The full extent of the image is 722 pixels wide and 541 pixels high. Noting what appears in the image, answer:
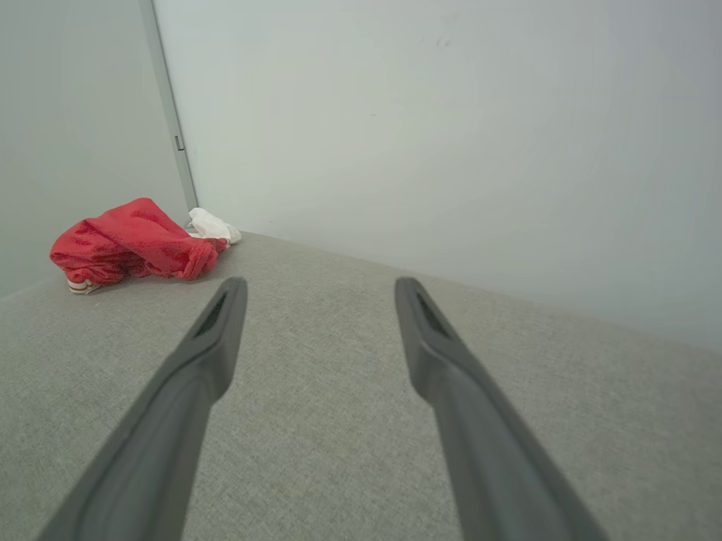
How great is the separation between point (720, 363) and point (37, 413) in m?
0.524

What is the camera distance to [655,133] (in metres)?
0.429

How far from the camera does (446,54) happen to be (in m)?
0.503

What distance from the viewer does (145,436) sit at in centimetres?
6.0

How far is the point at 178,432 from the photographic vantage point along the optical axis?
6.4 cm

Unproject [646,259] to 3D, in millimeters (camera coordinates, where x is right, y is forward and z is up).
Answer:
(343, 478, 14)

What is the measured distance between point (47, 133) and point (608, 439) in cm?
90.3

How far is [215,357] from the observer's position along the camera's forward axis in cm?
7.9

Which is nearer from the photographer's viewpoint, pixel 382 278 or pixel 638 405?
pixel 638 405

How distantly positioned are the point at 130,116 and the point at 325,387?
2.580ft

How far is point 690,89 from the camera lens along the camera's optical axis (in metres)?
0.399

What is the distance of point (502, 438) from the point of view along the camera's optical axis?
0.213ft

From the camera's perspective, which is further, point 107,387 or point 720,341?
point 720,341

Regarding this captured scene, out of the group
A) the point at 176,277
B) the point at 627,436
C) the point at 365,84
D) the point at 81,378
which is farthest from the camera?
the point at 365,84

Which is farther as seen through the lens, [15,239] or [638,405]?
[15,239]

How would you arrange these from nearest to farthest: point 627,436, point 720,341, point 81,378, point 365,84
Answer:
point 627,436
point 81,378
point 720,341
point 365,84

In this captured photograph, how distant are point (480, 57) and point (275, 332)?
0.431 metres

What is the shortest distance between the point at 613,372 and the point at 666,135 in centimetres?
29.7

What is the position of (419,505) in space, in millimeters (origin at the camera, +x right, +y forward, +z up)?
(30, 192, -120)

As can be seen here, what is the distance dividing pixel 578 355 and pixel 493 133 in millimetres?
323

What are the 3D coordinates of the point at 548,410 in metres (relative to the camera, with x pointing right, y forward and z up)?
(0.119, 0.249, -0.090)

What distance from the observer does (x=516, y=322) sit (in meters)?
0.345

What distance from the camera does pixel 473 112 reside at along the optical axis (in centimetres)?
51.4
